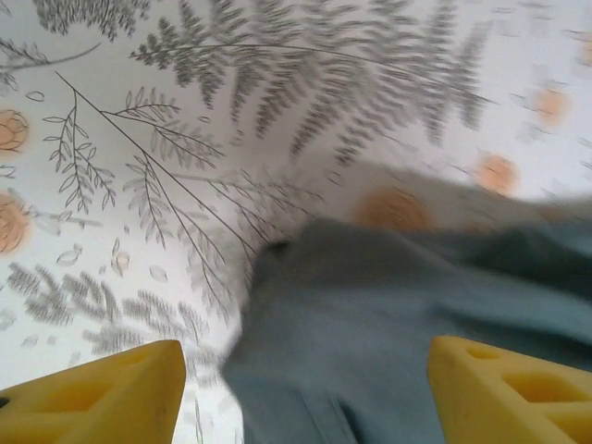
To center the gripper on the grey fabric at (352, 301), go left or right?
Right.

remaining end effector advance to the grey fabric? A rough figure will do. Write numbers in words.
Four centimetres.

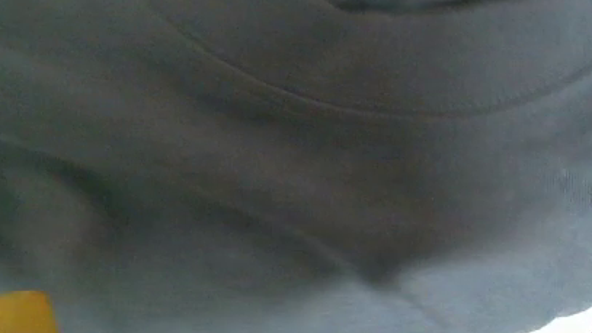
remaining end effector advance to the t-shirt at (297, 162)? A rough figure will do. Write numbers in words.
Seven centimetres.

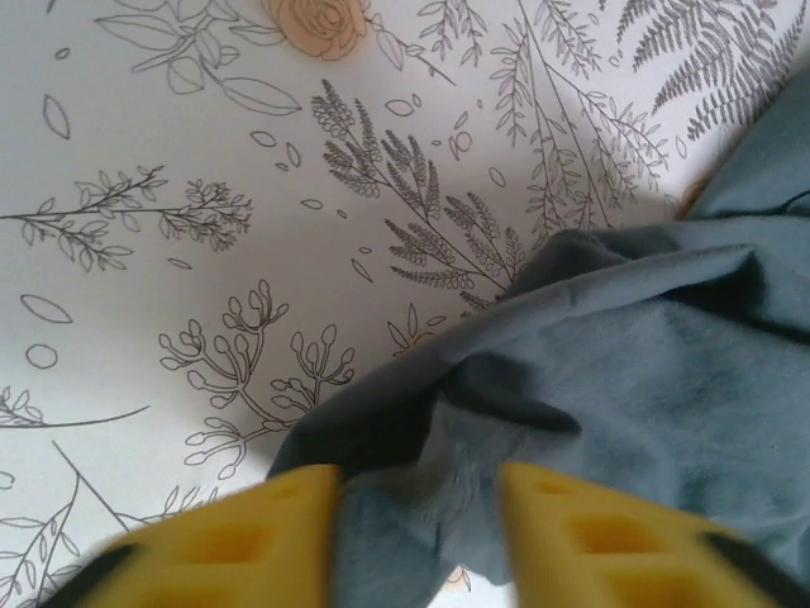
remaining end effector advance to the grey cloth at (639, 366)? A rough figure will do. Write numbers in words.
Five centimetres.

